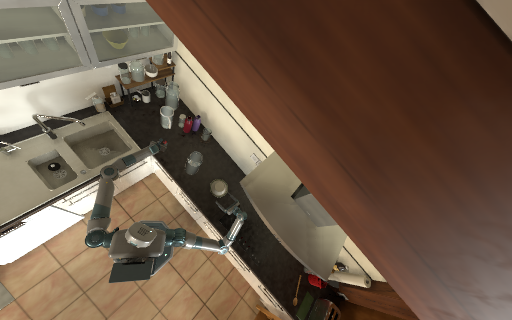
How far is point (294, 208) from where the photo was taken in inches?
50.86

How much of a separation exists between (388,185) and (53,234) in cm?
277.3

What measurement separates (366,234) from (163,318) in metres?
2.659

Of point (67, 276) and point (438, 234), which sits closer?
point (438, 234)

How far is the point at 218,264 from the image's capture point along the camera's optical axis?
7.987 ft

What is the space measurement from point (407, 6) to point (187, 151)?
1951mm

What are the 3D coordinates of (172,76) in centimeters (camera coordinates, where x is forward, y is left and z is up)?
(188.2, 85.6, 85.6)

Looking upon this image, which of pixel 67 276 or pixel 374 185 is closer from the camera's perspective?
pixel 374 185

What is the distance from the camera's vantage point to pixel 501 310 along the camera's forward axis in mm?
197

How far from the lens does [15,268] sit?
170.3 centimetres

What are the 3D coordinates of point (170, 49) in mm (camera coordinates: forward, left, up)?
(1457, 679, 877)

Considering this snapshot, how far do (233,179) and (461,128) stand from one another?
1.921 metres

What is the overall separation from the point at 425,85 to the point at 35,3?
137.9 cm

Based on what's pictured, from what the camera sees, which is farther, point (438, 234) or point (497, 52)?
point (438, 234)

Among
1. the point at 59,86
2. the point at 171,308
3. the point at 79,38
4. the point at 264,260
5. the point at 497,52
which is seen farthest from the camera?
the point at 171,308

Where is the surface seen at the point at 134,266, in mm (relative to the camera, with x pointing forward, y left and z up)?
(1098, 727, -637)

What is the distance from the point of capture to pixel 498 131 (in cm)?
12.9

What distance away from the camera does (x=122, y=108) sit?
1.780m

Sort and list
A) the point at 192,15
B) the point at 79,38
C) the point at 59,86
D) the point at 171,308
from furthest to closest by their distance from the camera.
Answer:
the point at 171,308 > the point at 59,86 > the point at 79,38 > the point at 192,15

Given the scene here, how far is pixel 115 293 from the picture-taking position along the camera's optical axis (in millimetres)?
1922

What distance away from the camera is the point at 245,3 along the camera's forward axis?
0.632ft

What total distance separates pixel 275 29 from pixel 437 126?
0.558ft

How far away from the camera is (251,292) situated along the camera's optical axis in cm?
247.9
